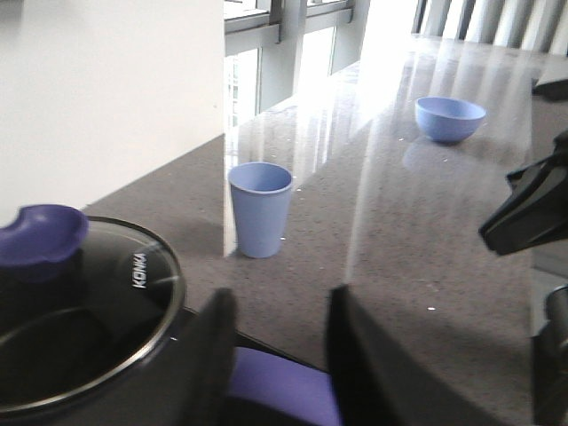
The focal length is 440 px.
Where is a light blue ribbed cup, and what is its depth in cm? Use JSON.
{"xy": [263, 222], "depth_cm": 53.9}
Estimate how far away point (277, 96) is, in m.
1.89
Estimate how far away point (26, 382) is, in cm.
22.3
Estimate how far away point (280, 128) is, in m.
0.98
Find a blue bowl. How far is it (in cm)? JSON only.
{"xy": [446, 120], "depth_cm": 94.3}
